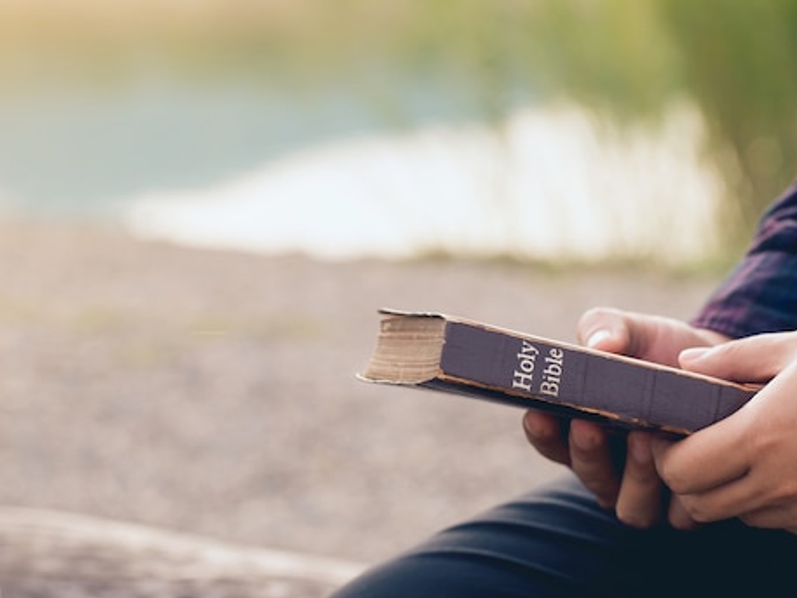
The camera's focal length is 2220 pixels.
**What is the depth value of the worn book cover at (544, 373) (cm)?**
86.5

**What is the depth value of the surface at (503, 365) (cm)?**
86.1

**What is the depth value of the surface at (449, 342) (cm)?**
85.7

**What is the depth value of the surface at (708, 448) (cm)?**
88.1

